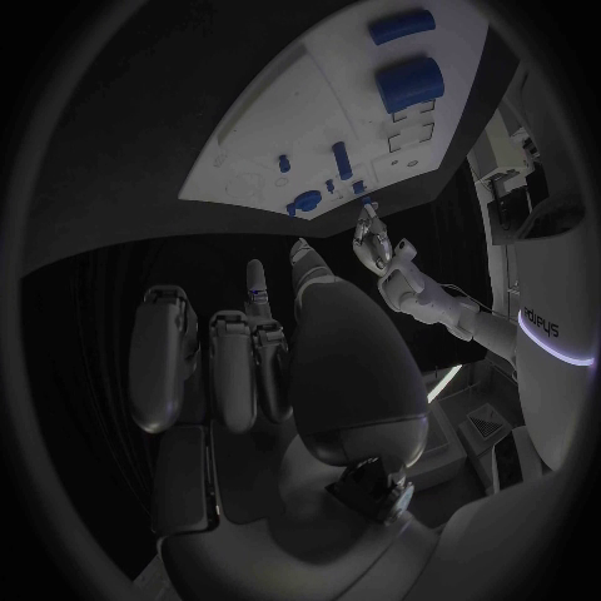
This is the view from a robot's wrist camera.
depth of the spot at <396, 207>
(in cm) 57.4 cm or so.
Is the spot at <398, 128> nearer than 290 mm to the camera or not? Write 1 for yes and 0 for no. 1
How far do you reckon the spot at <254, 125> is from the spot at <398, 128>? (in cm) Somewhere around 17.1 cm.
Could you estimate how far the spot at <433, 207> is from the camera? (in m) Looks like 0.989 m.
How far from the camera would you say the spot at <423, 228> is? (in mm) The spot at <423, 228> sits about 1043 mm away.
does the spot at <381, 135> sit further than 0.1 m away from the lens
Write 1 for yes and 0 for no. 1
